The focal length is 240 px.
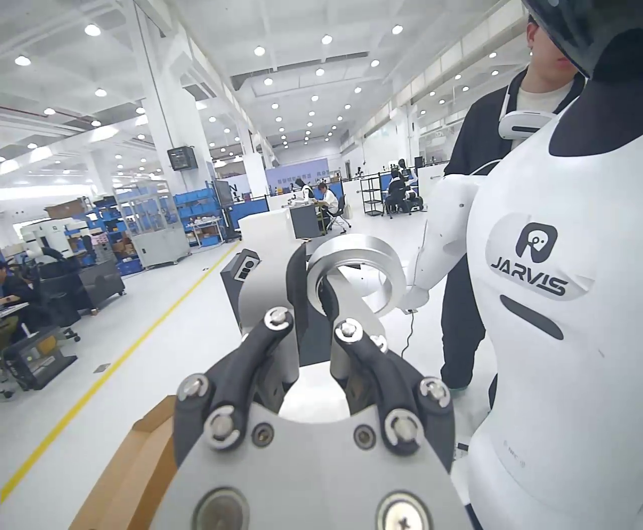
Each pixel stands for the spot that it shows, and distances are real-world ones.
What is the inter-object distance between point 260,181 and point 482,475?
25.144 ft

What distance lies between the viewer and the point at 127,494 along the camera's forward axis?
48.2 cm

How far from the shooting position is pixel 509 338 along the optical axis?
254 millimetres

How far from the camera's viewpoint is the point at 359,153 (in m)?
7.437

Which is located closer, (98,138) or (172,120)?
(172,120)

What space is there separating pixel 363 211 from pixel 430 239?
6.650 meters

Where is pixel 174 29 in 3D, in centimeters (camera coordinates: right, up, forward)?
(-247.1, 421.7, 387.1)

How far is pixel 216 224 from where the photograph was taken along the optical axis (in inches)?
259.18

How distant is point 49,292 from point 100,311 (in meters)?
0.699

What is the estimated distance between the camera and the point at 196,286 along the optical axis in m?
3.924

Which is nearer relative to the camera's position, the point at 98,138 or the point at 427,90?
the point at 98,138

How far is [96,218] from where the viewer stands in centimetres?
545.1

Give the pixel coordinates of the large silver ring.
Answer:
(354, 267)

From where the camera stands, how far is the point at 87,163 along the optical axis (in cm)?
580.9

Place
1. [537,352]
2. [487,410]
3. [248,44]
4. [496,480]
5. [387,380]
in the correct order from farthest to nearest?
[248,44], [487,410], [496,480], [537,352], [387,380]

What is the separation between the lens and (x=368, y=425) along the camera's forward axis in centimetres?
6.2

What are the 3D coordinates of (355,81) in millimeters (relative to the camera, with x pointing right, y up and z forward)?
(1212, 5467, 6787)

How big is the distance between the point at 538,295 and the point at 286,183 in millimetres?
7500
